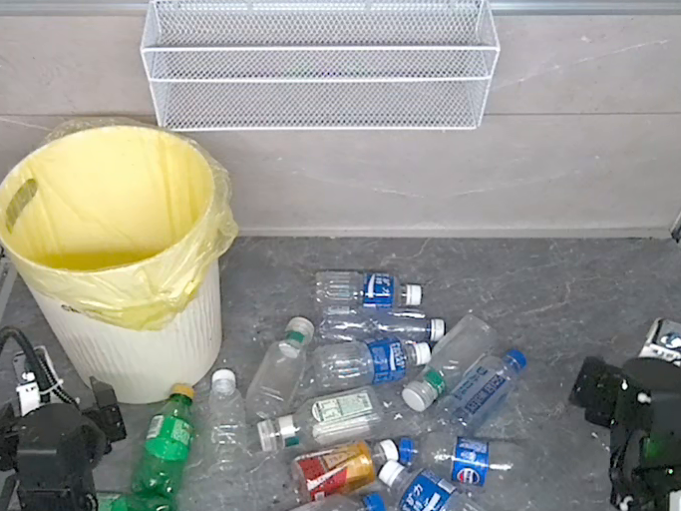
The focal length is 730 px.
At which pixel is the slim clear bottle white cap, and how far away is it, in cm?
(230, 452), 97.3 cm
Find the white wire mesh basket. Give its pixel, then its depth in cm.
(376, 81), 95.2 cm
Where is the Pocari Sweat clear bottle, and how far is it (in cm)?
(350, 362), 105.4 cm
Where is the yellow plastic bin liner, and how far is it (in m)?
(126, 223), 1.033 m
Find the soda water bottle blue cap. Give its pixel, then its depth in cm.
(488, 382), 98.2 cm
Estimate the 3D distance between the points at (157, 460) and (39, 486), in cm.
26.5
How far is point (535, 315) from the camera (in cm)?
113.1
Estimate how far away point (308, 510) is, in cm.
89.1
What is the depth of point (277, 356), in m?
1.061
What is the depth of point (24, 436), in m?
0.651
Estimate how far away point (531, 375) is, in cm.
105.4
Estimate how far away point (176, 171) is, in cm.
95.3
